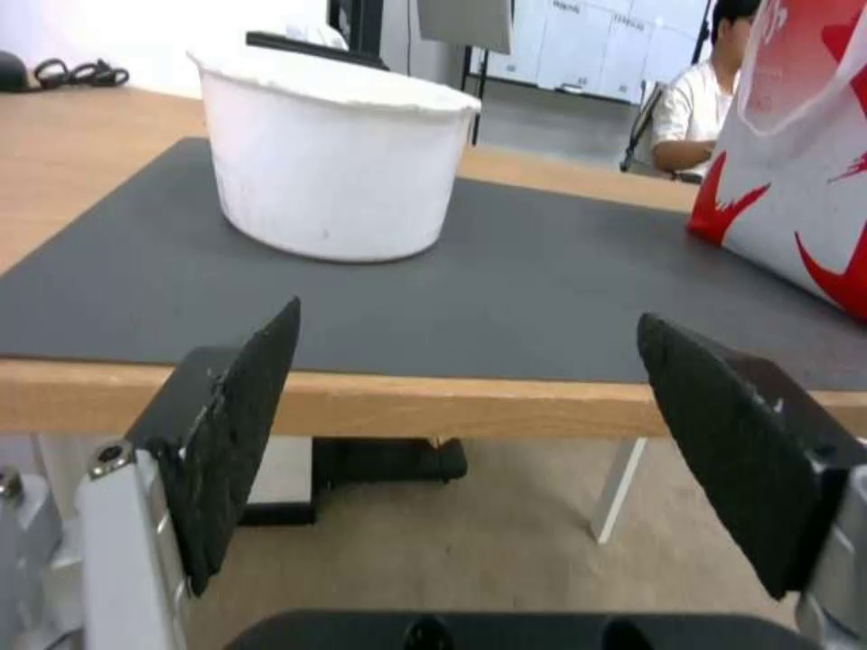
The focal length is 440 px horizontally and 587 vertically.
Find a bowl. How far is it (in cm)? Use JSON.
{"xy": [334, 171], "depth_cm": 30.1}
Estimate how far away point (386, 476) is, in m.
1.253
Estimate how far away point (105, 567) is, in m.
0.061
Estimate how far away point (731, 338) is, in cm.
36.2
